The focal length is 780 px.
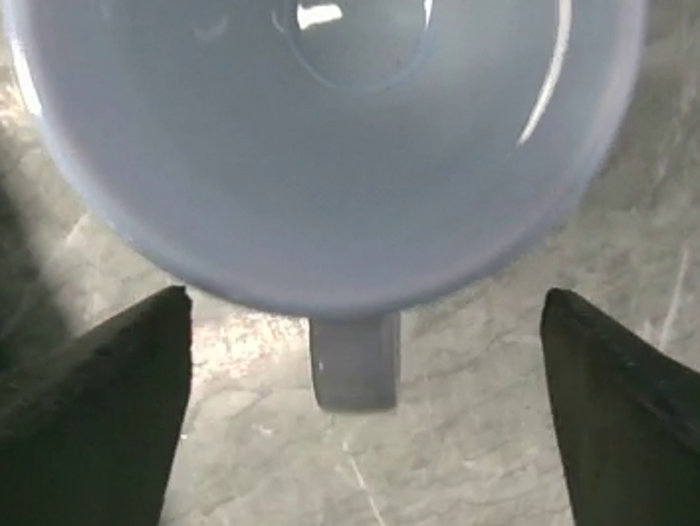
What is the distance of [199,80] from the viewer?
131 millimetres

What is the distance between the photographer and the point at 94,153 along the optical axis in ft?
0.363

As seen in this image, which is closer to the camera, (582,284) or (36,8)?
(36,8)

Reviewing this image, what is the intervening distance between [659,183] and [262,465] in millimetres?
136

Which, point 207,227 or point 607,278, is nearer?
point 207,227

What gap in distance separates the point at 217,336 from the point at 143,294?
0.023 metres

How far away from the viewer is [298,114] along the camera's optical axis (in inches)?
5.93

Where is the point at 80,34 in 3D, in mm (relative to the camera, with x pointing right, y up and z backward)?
(-38, 32, -110)

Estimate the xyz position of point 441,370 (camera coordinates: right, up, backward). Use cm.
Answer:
(2.6, -3.0, -21.9)

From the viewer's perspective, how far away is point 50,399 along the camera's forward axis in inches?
3.76

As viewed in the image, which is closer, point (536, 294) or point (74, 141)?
point (74, 141)

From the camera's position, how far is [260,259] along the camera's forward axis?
11.5 cm

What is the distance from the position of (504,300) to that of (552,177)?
0.356 feet

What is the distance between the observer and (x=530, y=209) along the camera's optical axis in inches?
4.21

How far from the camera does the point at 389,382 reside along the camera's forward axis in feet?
0.434

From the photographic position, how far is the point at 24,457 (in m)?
0.088

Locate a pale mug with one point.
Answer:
(322,18)

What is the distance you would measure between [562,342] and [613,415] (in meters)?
0.034
